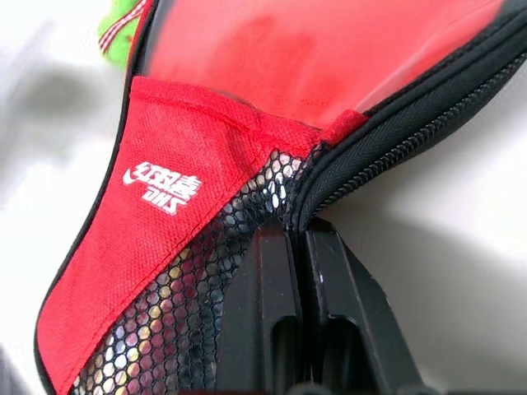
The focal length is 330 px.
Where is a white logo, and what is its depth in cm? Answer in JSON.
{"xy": [169, 189], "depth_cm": 11.2}
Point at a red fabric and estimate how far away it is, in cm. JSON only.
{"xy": [191, 131], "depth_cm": 12.0}
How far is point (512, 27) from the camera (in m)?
0.070
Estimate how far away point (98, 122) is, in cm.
20.8
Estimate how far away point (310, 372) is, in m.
0.065
